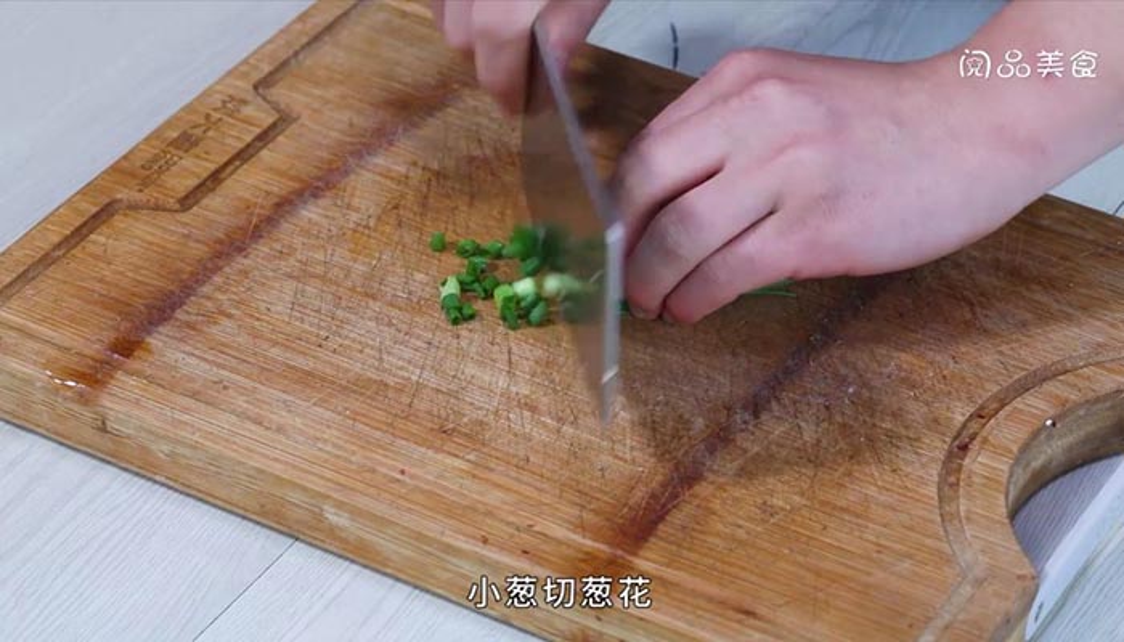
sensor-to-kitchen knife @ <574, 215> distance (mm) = 987
